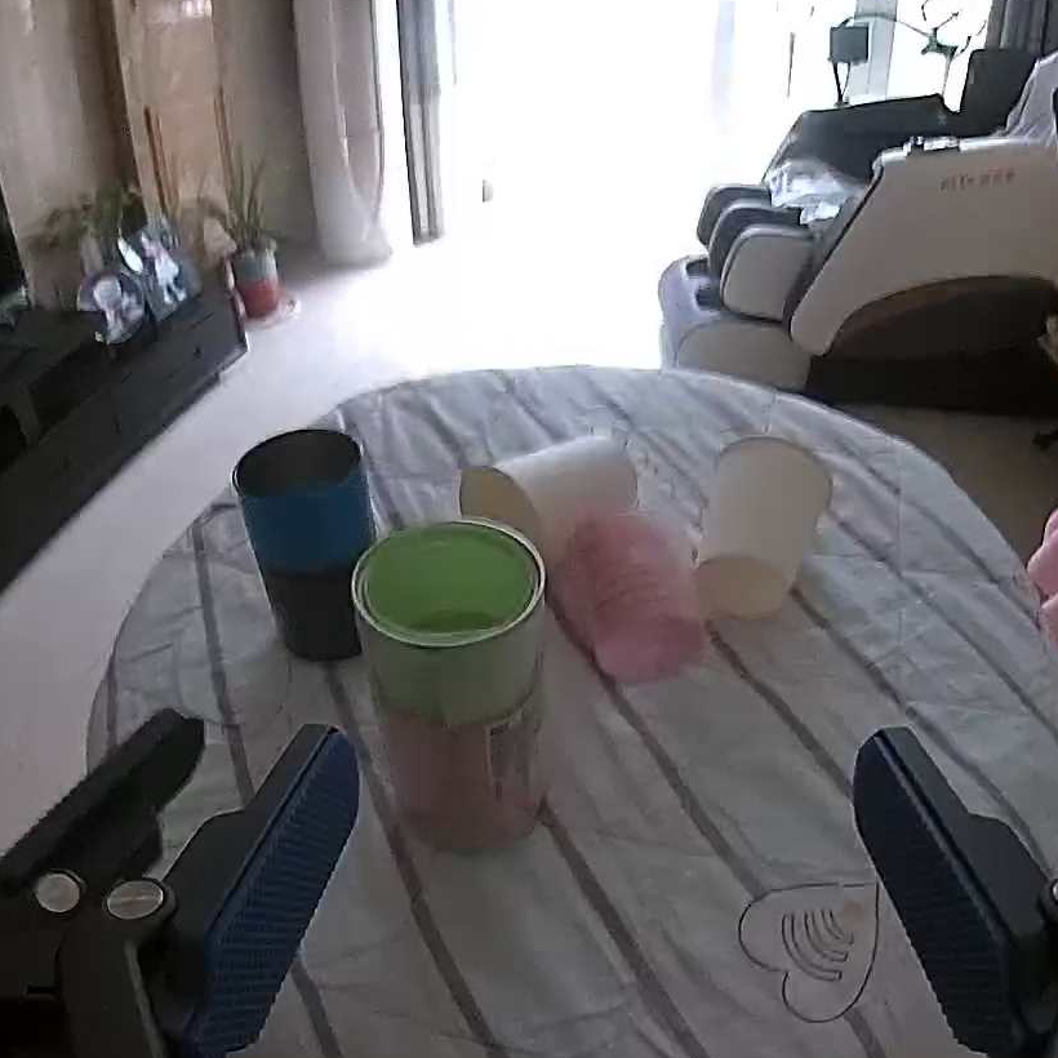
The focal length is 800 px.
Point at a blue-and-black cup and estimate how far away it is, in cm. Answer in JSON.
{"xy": [311, 558], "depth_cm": 35.6}
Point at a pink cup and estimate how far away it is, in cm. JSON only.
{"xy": [627, 596], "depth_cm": 37.5}
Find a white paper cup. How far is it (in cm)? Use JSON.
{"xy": [554, 487], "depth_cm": 42.4}
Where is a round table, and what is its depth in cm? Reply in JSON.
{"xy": [683, 1007], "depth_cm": 26.8}
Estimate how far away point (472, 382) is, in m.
0.616
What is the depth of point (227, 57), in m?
1.985
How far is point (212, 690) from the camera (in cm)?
37.8
